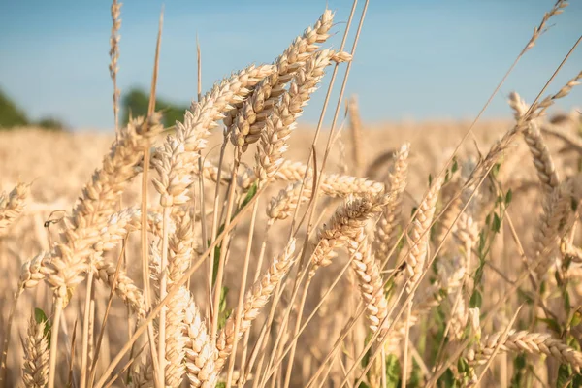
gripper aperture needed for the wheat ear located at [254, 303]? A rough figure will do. 11 mm
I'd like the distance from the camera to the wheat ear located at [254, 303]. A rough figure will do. 443 mm
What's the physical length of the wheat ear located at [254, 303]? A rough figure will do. 85 mm
